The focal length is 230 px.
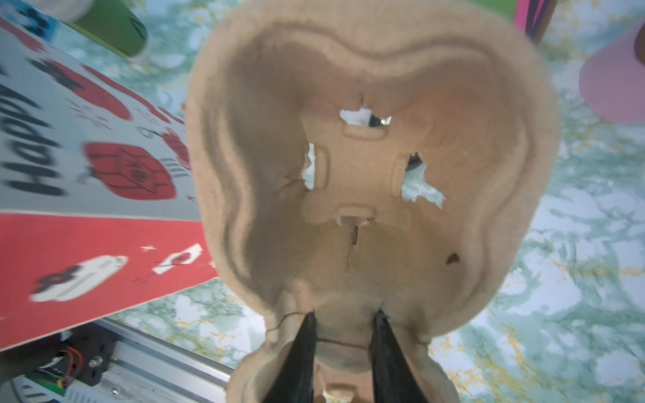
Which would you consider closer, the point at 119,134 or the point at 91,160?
the point at 91,160

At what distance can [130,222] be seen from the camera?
0.142 metres

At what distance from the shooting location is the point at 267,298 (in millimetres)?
92

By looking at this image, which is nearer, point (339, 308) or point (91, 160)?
point (339, 308)

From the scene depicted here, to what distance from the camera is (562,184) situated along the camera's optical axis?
11.42 inches

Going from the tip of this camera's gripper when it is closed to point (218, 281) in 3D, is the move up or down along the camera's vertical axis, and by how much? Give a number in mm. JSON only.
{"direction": "down", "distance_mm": 70}

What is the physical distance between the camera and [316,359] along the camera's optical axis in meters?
0.092

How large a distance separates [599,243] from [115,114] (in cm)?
52.2

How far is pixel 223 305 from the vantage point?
330 millimetres

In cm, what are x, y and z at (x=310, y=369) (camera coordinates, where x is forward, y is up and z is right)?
(6.9, -5.1, -0.9)

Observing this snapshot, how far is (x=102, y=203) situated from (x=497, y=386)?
0.412 m

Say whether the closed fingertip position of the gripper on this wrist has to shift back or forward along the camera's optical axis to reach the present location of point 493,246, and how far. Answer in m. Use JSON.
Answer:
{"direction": "back", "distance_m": 0.019}

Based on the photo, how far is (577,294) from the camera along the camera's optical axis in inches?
10.79

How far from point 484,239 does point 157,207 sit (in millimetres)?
183

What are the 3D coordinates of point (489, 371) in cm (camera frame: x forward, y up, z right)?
(27.6, -20.4, 18.2)

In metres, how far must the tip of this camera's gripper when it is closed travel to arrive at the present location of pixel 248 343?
0.298

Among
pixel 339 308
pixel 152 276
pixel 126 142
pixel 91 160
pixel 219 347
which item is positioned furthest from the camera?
pixel 219 347

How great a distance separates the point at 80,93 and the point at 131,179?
8.2 centimetres

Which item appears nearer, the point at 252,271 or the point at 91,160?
the point at 252,271

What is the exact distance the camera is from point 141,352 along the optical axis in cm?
33.8

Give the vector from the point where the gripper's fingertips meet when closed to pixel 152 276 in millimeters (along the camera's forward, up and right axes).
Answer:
(98, -15, -161)

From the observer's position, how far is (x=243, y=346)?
319 millimetres

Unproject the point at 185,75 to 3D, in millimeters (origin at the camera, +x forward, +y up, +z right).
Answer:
(383, 192, -265)

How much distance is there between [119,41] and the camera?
353mm

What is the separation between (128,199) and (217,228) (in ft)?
0.331

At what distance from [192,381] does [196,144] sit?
408 millimetres

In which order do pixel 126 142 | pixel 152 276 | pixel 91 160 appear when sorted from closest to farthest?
pixel 91 160 → pixel 126 142 → pixel 152 276
